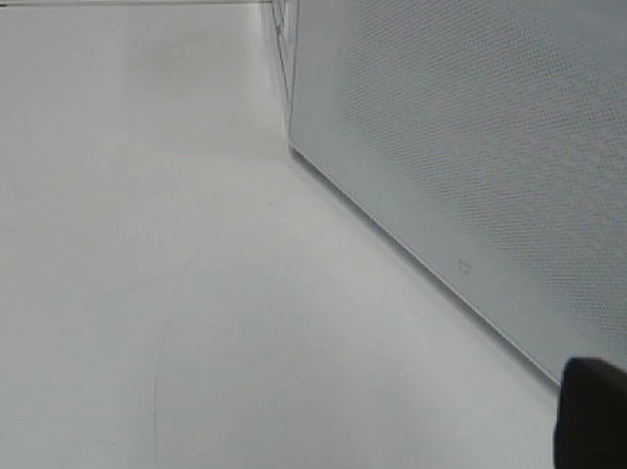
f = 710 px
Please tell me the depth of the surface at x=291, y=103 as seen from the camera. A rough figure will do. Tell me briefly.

It's about 517 millimetres away.

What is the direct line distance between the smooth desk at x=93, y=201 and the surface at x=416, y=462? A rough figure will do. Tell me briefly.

~286 millimetres

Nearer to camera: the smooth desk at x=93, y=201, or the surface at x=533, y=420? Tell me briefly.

The surface at x=533, y=420 is the nearer one.

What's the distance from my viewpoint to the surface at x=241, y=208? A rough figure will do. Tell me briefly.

Approximately 514 millimetres.

